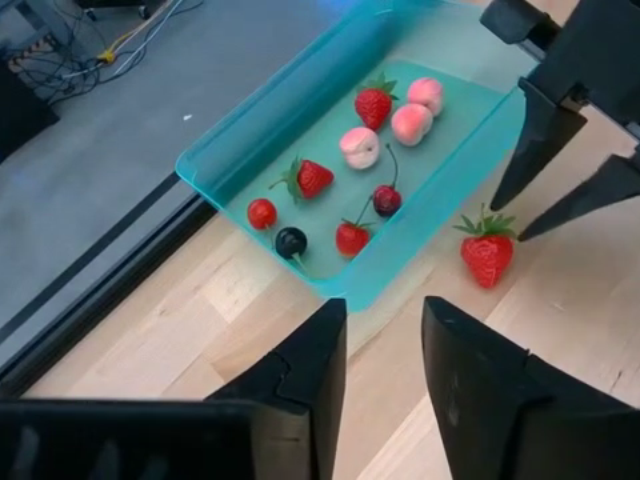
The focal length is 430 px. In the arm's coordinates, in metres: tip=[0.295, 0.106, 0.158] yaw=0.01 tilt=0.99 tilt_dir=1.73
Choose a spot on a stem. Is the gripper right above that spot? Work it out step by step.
Stem: pixel (388, 144)
Spot straight below the gripper: (422, 450)
Gap right in the image ≈ 0.000 m
Gap up in the image ≈ 0.242 m
Image right, in the arm's axes = (cos(yaw), sin(yaw)) = (cos(0.01), sin(0.01)) = (1.000, 0.010)
Image up, in the arm's axes = (-sin(yaw), cos(yaw)) = (-0.010, 1.000)
Move = gap right · image right + gap up · image up = 0.000 · (1.000, 0.010) + 0.242 · (-0.010, 1.000) = (-0.002, 0.242) m
Target = tip + move = (0.295, 0.106) + (-0.002, 0.242) = (0.293, 0.348) m
Length of the move = √((-0.002)² + 0.242²) = 0.242 m
Lined up (within 0.02 m)? 0.242 ≥ 0.02, so no
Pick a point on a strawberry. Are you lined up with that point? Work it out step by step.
Strawberry: pixel (486, 247)
Spot straight below the gripper: (422, 450)
Gap right in the image ≈ 0.056 m
Gap up in the image ≈ 0.110 m
Image right, in the arm's axes = (cos(yaw), sin(yaw)) = (cos(0.01), sin(0.01)) = (1.000, 0.010)
Image up, in the arm's axes = (-sin(yaw), cos(yaw)) = (-0.010, 1.000)
Move = gap right · image right + gap up · image up = 0.056 · (1.000, 0.010) + 0.110 · (-0.010, 1.000) = (0.055, 0.111) m
Target = tip + move = (0.295, 0.106) + (0.055, 0.111) = (0.350, 0.217) m
Length of the move = √(0.055² + 0.111²) = 0.124 m
Lined up (within 0.02 m)? 0.124 ≥ 0.02, so no
